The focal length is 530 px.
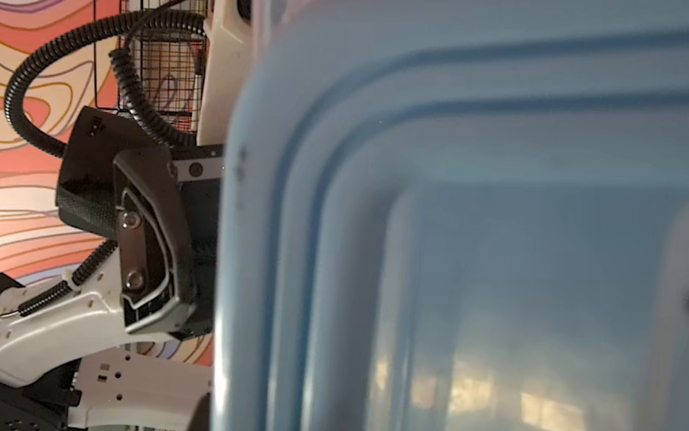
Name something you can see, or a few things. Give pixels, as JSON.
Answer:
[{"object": "blue handle", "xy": [278, 304]}]

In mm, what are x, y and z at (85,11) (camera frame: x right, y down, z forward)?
(-374, -273, 687)

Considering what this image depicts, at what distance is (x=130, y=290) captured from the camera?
211 mm

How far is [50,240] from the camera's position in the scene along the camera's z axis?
0.805m

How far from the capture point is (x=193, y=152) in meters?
0.228

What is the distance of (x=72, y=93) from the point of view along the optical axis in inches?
28.81

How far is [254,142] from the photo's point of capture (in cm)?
5.7

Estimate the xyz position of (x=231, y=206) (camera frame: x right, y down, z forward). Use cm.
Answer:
(-1.3, -0.1, 6.0)

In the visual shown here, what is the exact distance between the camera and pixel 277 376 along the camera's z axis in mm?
66

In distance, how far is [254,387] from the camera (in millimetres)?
66

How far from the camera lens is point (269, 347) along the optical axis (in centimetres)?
6.5
